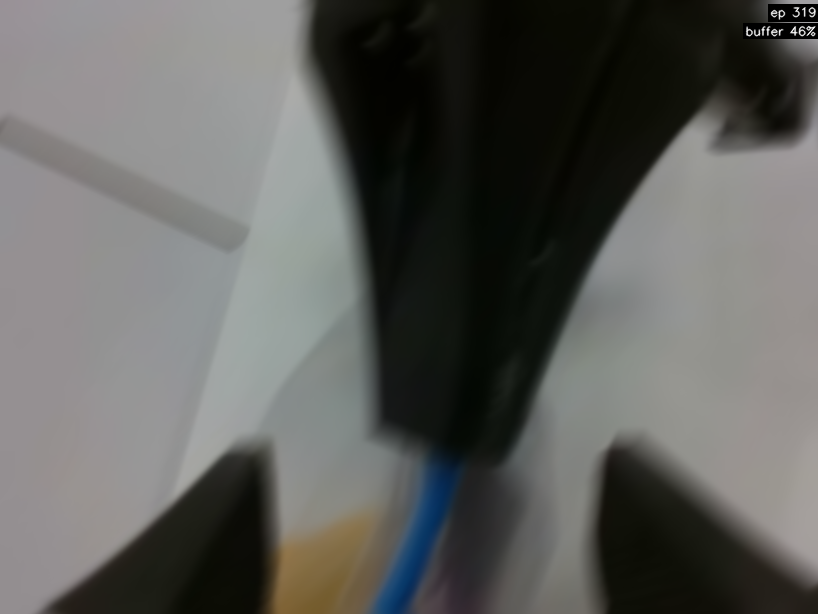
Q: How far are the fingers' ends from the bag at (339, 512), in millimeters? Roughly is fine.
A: approximately 270 millimetres
